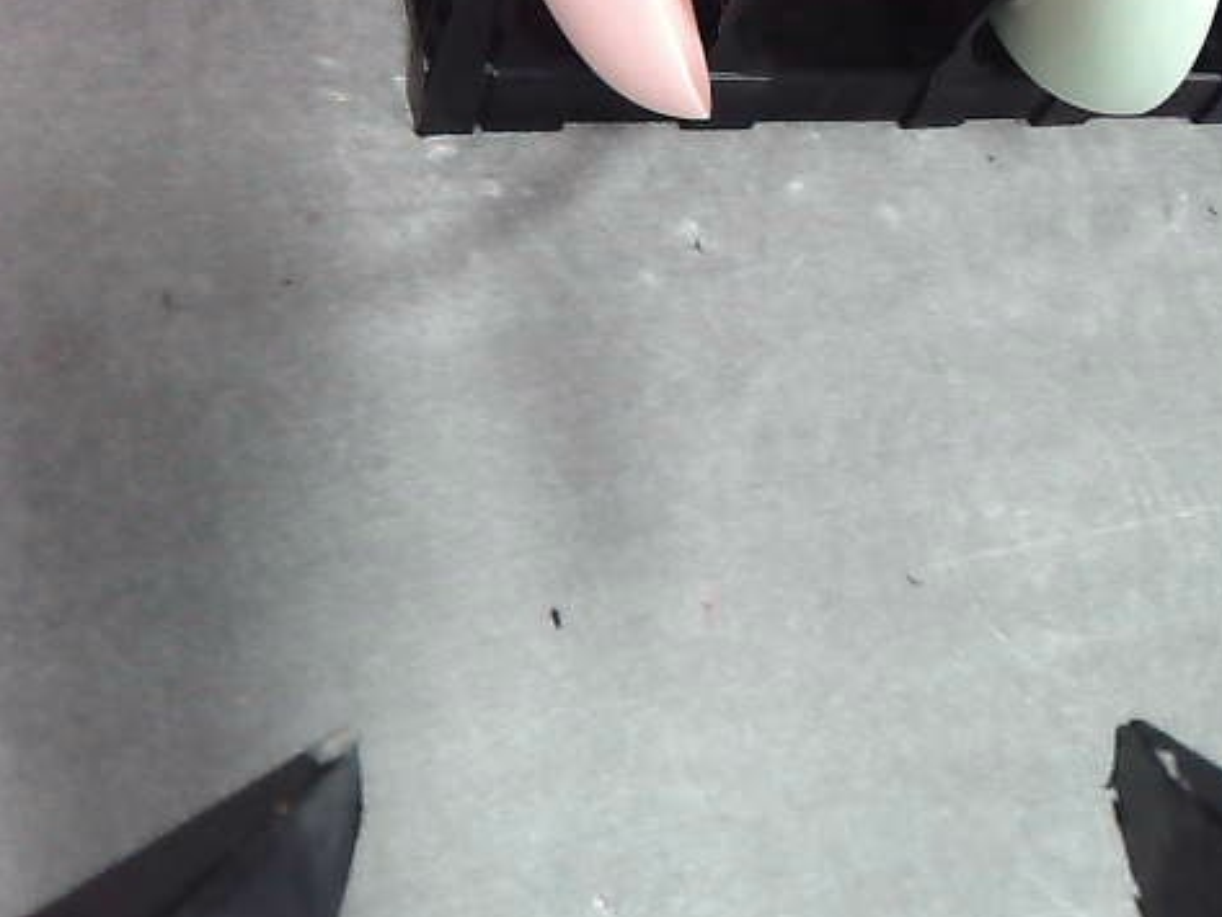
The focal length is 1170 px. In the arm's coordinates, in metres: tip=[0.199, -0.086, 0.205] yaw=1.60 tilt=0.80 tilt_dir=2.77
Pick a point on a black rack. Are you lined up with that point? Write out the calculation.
Black rack: at (843, 3)
Spot straight below the gripper: (467, 861)
Error right in the picture: about 0.100 m
Error up in the picture: about 0.273 m
Picture right, in the arm's axes = (cos(yaw), sin(yaw)) = (cos(1.60), sin(1.60)) = (-0.029, 1.000)
Picture up, in the arm's axes = (-sin(yaw), cos(yaw)) = (-1.000, -0.029)
Move = error right * picture right + error up * picture up = 0.100 * (-0.029, 1.000) + 0.273 * (-1.000, -0.029) = (-0.276, 0.092) m
New position = tip + move = (0.199, -0.086) + (-0.276, 0.092) = (-0.077, 0.006) m
Distance to move = sqrt((-0.276)^2 + 0.092^2) = 0.291 m
Lined up (within 0.02 m)? 0.291 >= 0.02, so no
